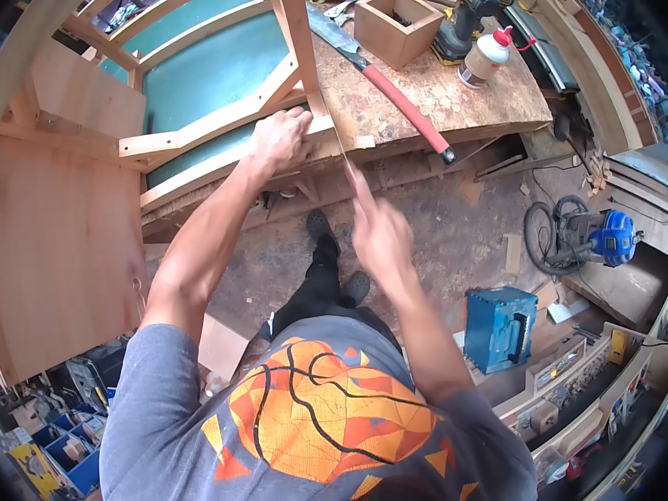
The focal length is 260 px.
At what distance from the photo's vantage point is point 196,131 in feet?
1.302

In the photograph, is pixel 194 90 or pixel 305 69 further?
pixel 194 90

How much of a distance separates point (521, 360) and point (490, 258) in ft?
2.027

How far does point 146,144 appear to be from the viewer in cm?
34.8

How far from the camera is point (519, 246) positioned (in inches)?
51.41

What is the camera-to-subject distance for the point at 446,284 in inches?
51.83

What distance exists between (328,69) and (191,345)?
0.562 metres

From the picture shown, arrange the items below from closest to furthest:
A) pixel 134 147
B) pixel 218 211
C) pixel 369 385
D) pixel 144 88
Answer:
pixel 369 385 < pixel 218 211 < pixel 134 147 < pixel 144 88

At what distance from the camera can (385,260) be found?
339 millimetres

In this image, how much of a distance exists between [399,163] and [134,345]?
3.551 feet

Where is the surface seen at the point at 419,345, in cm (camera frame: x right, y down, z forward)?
(12.5, 13.9, 34.4)

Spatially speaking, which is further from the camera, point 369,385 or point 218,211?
point 218,211

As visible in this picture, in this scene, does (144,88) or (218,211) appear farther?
(144,88)

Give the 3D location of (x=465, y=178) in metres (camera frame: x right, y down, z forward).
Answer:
(0.734, -0.395, 1.260)

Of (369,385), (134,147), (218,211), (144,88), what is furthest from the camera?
(144,88)

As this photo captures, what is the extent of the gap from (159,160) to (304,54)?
34.2 cm

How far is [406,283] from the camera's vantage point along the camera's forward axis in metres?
0.346

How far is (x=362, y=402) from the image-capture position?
0.765ft

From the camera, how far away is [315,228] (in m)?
1.295

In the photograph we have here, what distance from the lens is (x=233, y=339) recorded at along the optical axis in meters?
1.107

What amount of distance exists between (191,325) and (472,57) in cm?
66.6

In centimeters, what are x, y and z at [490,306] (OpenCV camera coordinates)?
(76.6, 27.4, 106.6)

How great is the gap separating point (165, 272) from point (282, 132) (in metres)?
0.260
